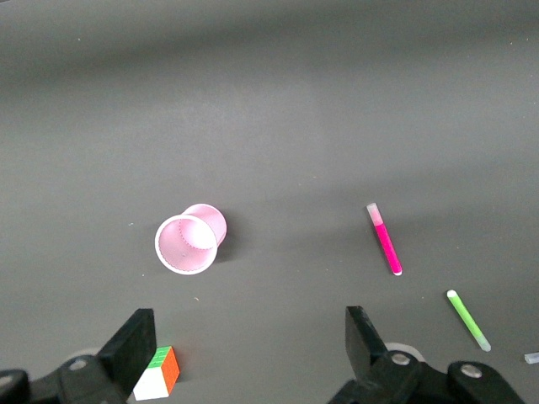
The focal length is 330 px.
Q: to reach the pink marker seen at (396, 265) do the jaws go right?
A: Yep.
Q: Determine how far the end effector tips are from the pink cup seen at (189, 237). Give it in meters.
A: Approx. 0.389 meters.
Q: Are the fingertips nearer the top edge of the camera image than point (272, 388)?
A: Yep.
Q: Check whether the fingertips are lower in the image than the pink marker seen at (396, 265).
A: Yep.
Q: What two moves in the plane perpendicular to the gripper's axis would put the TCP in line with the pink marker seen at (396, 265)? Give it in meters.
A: 0.215 meters right / 0.070 meters down.
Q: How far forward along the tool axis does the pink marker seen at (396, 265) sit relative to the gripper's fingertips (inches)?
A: Approx. 14.6 inches.
